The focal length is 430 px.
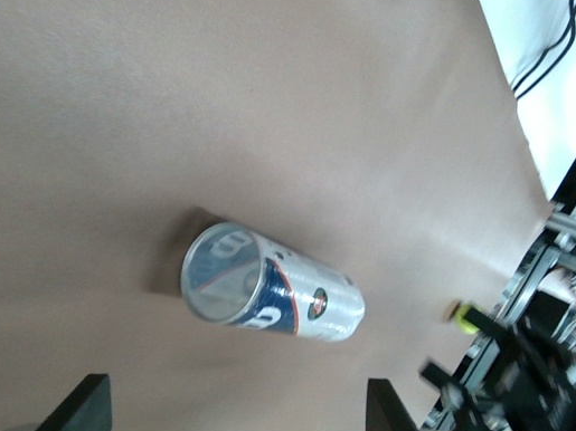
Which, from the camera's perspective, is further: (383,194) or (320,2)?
(383,194)

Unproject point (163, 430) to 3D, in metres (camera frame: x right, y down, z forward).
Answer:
(-0.121, 0.209, 0.403)

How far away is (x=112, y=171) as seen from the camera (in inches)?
10.37

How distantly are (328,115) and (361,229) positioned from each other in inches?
7.09

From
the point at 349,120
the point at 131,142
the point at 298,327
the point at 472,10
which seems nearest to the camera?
the point at 131,142

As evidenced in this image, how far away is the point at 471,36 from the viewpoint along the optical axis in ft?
1.75

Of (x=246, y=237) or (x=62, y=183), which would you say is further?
(x=246, y=237)

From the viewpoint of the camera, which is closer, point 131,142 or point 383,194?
point 131,142

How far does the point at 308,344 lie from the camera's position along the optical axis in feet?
1.81

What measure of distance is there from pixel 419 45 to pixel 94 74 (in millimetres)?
342

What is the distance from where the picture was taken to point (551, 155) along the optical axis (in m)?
1.06

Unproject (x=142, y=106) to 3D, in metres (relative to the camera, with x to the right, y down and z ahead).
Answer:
(-0.088, -0.066, 0.262)

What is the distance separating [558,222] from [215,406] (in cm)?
167.4

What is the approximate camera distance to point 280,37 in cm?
31.9

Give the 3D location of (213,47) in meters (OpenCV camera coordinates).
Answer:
(-0.049, -0.108, 0.282)

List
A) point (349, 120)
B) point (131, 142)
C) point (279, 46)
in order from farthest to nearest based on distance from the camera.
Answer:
point (349, 120)
point (279, 46)
point (131, 142)

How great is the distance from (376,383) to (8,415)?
26.7 centimetres

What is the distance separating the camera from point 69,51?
0.22 m

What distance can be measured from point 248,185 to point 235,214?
2.7cm

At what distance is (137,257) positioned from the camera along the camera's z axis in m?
0.30

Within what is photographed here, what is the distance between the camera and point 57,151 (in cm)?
23.5

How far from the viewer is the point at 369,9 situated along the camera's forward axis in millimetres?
379

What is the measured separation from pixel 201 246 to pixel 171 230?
0.03m
